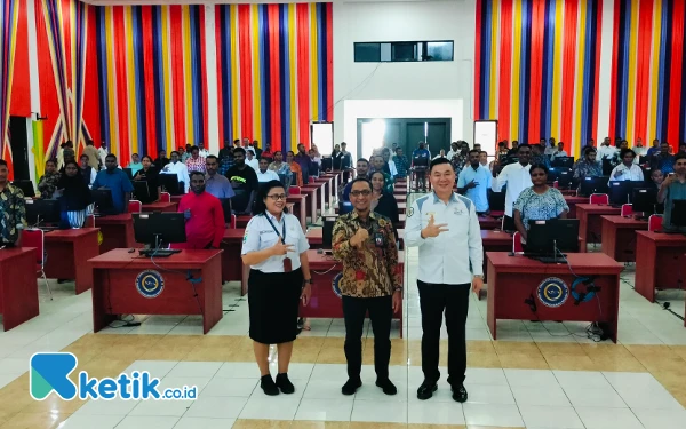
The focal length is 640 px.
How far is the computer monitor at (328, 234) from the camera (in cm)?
552.0
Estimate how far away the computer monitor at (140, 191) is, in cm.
1002.3
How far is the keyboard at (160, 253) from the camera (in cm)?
583.8
